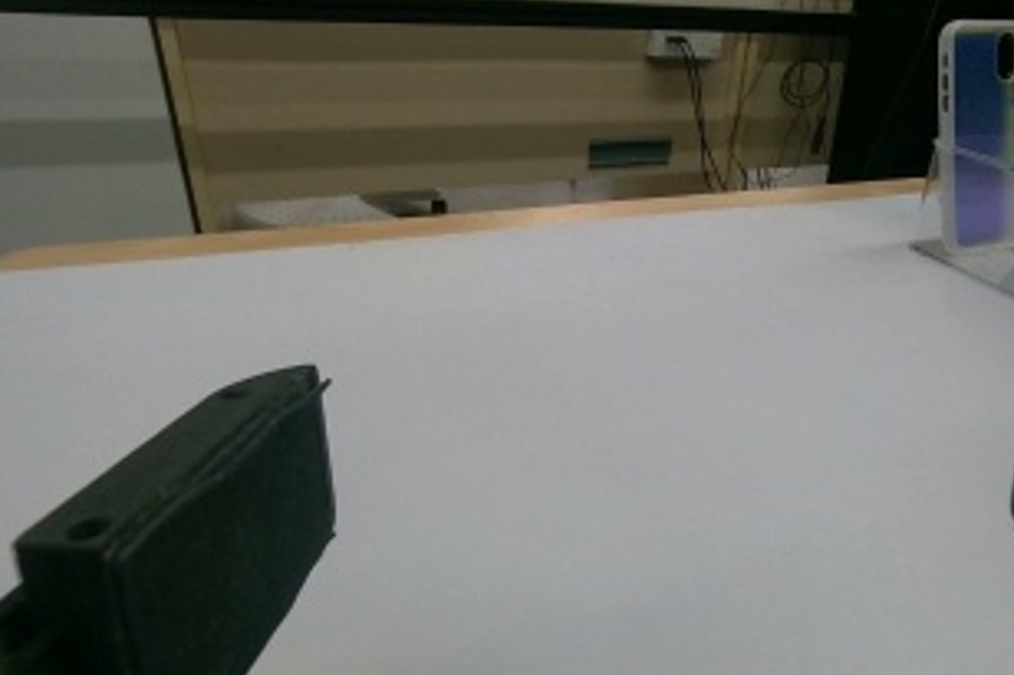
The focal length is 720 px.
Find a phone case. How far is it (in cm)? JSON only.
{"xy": [986, 44], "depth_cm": 45.8}
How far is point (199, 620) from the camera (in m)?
0.064
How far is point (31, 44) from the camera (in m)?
1.113
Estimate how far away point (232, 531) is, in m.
0.070
